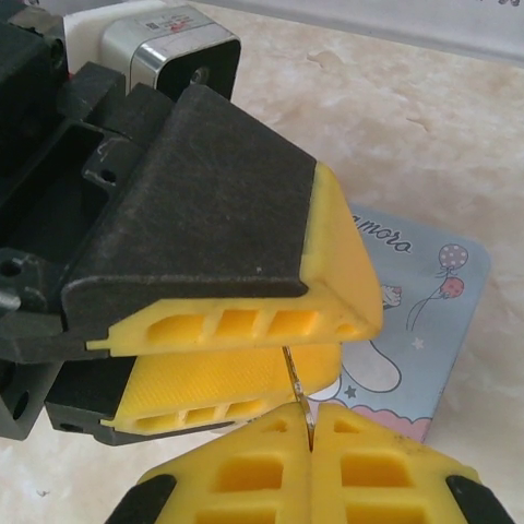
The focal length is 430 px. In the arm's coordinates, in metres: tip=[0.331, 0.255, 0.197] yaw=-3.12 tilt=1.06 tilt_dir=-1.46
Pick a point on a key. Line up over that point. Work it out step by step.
Key: pixel (300, 393)
Going straight down, the gripper lands at: (360, 509)
Offset right in the picture ≈ -0.006 m
Offset up in the picture ≈ 0.013 m
Picture right, in the arm's axes = (cos(yaw), sin(yaw)) = (cos(-3.12), sin(-3.12)) = (-1.000, -0.022)
Picture up, in the arm's axes = (-sin(yaw), cos(yaw)) = (0.022, -1.000)
Move = offset right * picture right + offset up * picture up = -0.006 * (-1.000, -0.022) + 0.013 * (0.022, -1.000) = (0.006, -0.013) m
Goal = tip + move = (0.331, 0.255) + (0.006, -0.013) = (0.337, 0.242) m
Length of the move = sqrt(0.006^2 + (-0.013)^2) = 0.014 m
Lined up before moving (within 0.02 m)? 0.014 < 0.02, so yes
